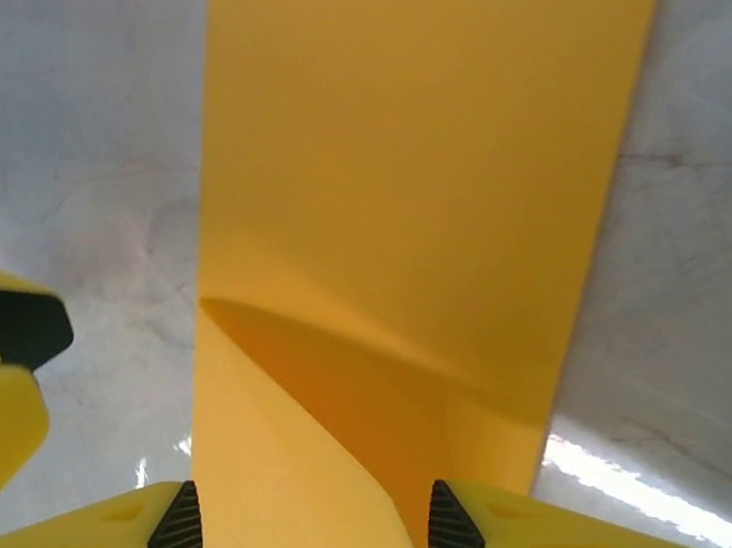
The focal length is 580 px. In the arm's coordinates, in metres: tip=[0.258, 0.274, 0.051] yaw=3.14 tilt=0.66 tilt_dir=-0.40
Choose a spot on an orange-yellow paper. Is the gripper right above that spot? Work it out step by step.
Orange-yellow paper: pixel (418, 99)
Spot straight below the gripper: (424, 419)
Offset right in the image ~ -0.002 m
Offset up in the image ~ 0.067 m
Image right, in the arm's axes = (cos(yaw), sin(yaw)) = (cos(3.14), sin(3.14)) = (-1.000, 0.002)
Image up, in the arm's axes = (-sin(yaw), cos(yaw)) = (-0.002, -1.000)
Move = offset right * image right + offset up * image up = -0.002 * (-1.000, 0.002) + 0.067 * (-0.002, -1.000) = (0.002, -0.067) m
Target = tip + move = (0.258, 0.274) + (0.002, -0.067) = (0.260, 0.207) m
Distance to move = sqrt(0.002**2 + (-0.067)**2) = 0.067 m
Lined up (within 0.02 m)? 0.067 >= 0.02, so no
